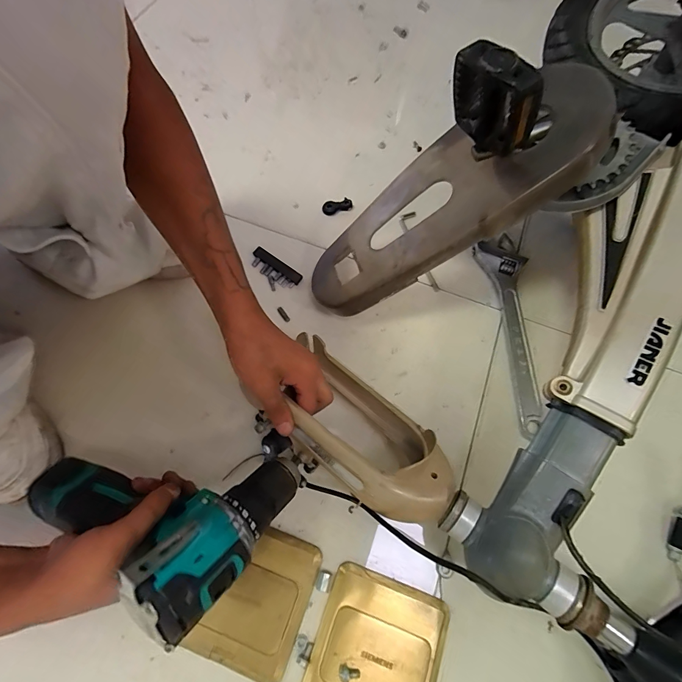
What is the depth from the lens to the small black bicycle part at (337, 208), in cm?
54.4
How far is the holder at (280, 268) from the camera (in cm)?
49.6
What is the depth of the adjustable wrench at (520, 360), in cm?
47.8
